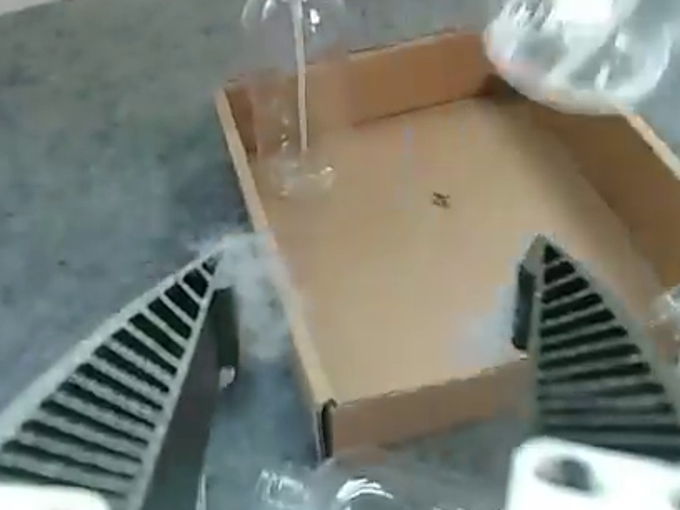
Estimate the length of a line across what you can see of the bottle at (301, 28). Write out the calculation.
Real span: about 3.8 cm
Opposite edges: (244, 29), (347, 28)
Span in the image = sqrt((347 - 244)^2 + (29 - 28)^2) = 103 px
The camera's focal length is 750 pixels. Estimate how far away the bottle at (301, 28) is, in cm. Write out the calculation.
Depth = focal length * real span / span in the image = 750 * 3.8 / 103 = 27.7 cm
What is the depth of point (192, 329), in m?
0.110
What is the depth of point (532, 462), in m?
0.076
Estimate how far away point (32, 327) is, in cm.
29.0
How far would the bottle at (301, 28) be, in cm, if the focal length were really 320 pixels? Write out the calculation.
Depth = focal length * real span / span in the image = 320 * 3.8 / 103 = 11.8 cm
